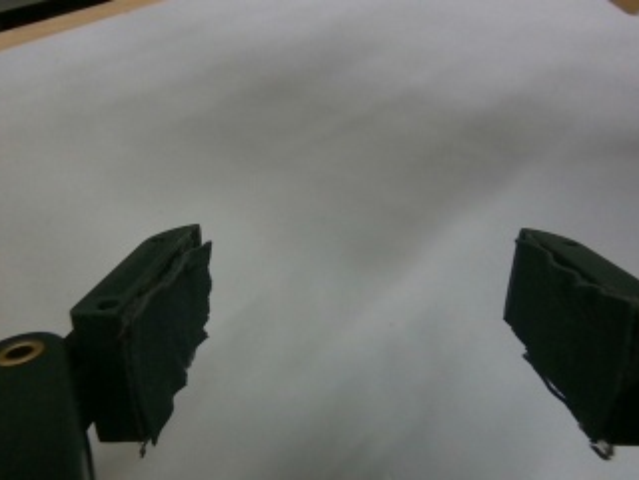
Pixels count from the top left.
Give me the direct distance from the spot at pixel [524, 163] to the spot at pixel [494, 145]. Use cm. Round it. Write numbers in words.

two centimetres

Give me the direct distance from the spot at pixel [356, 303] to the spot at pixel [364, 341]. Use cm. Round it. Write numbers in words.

two centimetres

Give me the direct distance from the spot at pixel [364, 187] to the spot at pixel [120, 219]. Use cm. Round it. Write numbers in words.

thirteen centimetres

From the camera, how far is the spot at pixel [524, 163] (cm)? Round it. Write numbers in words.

twenty-six centimetres

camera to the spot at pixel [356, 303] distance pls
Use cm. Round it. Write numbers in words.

nineteen centimetres

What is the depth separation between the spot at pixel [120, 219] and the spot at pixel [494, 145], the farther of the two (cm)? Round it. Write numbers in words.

four centimetres

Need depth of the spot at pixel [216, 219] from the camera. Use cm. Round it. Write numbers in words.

twenty-three centimetres

